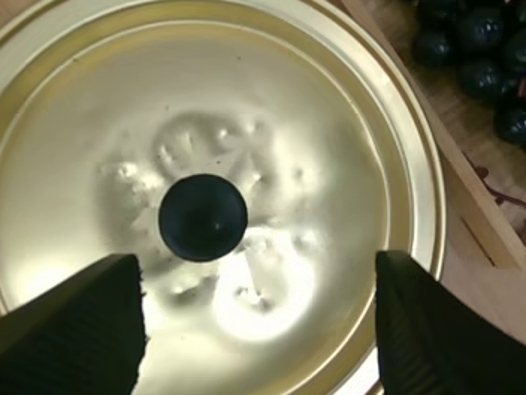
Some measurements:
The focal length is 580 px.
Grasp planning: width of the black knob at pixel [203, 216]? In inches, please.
Somewhere near 1.0 in.
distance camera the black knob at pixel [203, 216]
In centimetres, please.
It's about 17.6 cm away.
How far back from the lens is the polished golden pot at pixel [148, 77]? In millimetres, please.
Roughly 192 mm.
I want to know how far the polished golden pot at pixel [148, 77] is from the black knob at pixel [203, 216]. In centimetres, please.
That's roughly 5.1 cm.
